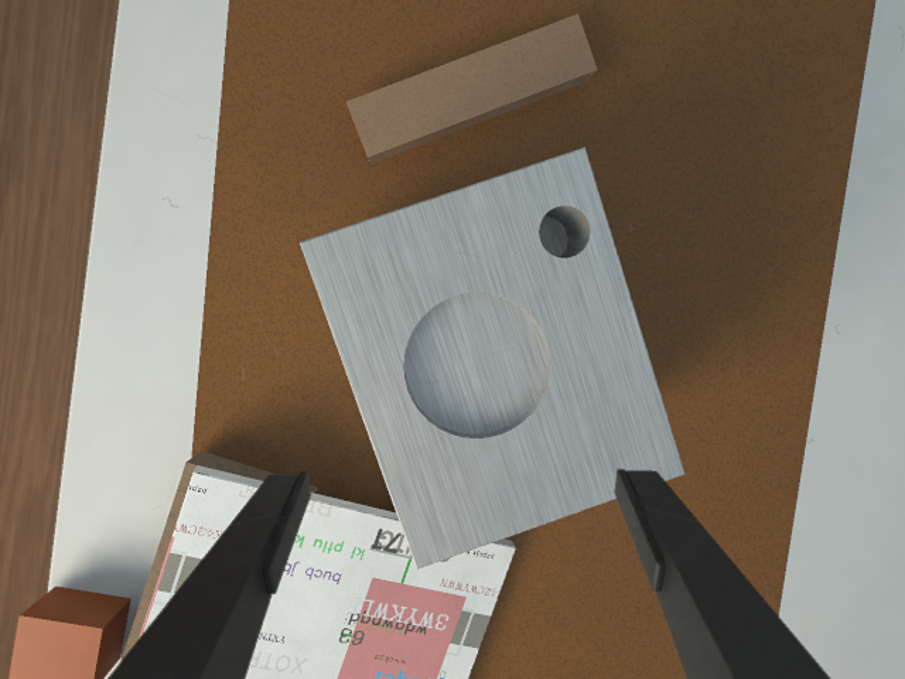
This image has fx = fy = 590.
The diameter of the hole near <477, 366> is 44 millimetres.
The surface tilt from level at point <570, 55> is 0 deg.
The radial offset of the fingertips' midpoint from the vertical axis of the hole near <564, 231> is 66 millimetres.
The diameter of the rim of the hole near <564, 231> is 16 millimetres.
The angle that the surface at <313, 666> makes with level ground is 11 deg.
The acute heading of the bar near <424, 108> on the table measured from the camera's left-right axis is 21 deg.
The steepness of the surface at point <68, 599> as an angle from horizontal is 90 deg.
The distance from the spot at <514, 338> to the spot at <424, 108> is 106 millimetres.
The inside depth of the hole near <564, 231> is 26 millimetres.
